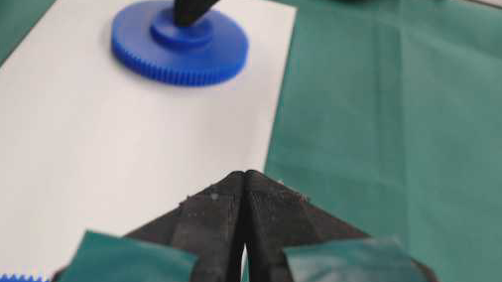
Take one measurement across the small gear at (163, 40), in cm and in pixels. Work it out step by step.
Real size ≈ 11.5 cm
Edge pixels: (112, 30), (245, 58)
Size in pixels = sqrt((245 - 112)^2 + (58 - 30)^2) = 136 px
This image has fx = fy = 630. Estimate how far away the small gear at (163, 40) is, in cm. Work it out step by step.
Depth = focal length * real size / size in pixels = 630 * 11.5 / 136 = 53.3 cm
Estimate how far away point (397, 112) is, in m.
0.549
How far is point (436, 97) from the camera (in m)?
0.579
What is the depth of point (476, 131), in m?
0.550
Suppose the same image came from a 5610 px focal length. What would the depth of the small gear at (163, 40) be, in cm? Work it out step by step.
Depth = focal length * real size / size in pixels = 5610 * 11.5 / 136 = 474.4 cm
